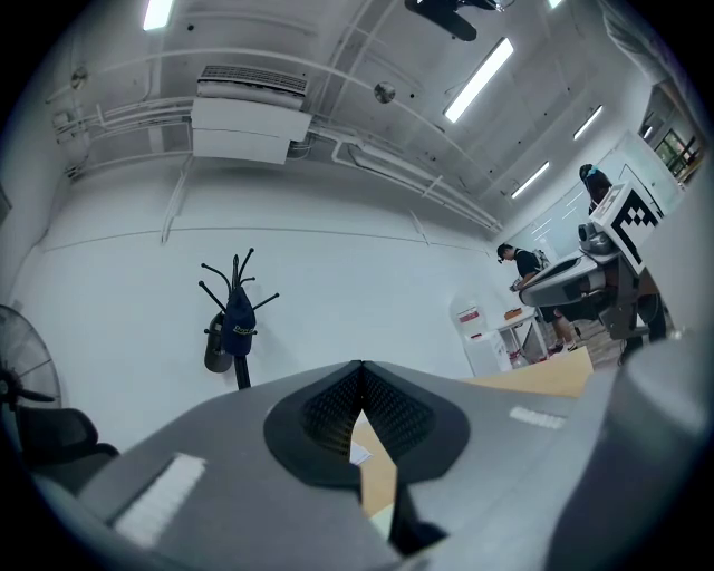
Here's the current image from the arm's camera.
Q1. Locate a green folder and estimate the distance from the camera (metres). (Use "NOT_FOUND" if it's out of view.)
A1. NOT_FOUND

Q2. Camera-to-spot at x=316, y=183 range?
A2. 1.7 meters

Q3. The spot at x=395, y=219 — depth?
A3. 2.0 meters

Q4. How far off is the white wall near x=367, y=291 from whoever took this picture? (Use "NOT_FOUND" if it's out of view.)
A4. 1.2 meters

